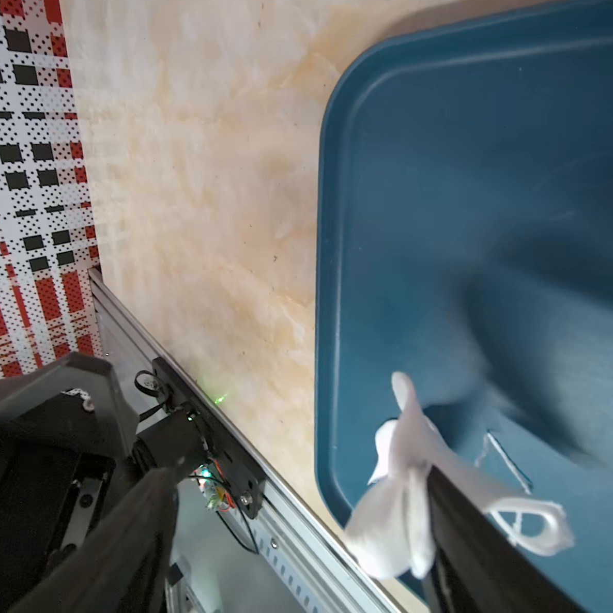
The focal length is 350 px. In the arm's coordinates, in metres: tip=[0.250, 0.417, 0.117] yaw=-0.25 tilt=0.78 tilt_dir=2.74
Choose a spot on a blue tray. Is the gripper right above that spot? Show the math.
Blue tray: pixel (551, 149)
Where the gripper would land: (404, 391)
Offset right in the image ≈ 0.025 m
Offset up in the image ≈ 0.085 m
Image right, in the arm's axes = (cos(yaw), sin(yaw)) = (cos(-0.25), sin(-0.25)) = (0.969, -0.247)
Image up, in the arm's axes = (-sin(yaw), cos(yaw)) = (0.247, 0.969)
Move = offset right × image right + offset up × image up = 0.025 × (0.969, -0.247) + 0.085 × (0.247, 0.969) = (0.045, 0.076) m
New position = tip + move = (0.250, 0.417) + (0.045, 0.076) = (0.295, 0.493) m
Distance to move = √(0.045² + 0.076²) = 0.088 m
Lined up (within 0.02 m)? 0.088 ≥ 0.02, so no
